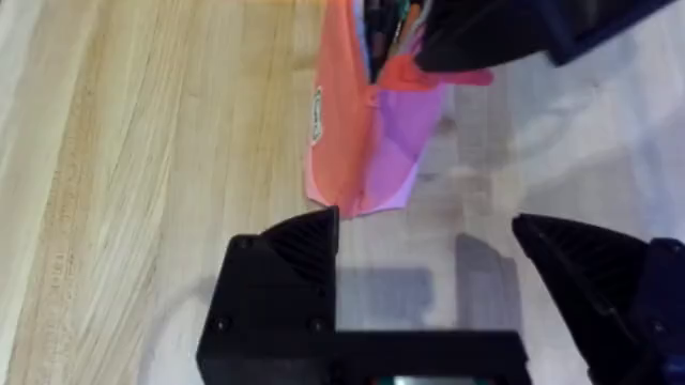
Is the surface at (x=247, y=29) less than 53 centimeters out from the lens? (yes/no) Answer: Yes
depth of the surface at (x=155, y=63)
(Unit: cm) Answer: 33.8
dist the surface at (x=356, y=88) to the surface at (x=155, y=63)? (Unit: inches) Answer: 8.3
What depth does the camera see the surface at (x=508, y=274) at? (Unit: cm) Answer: 28.3
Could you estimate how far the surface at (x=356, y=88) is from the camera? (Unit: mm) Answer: 221
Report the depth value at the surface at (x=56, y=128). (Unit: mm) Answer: 320
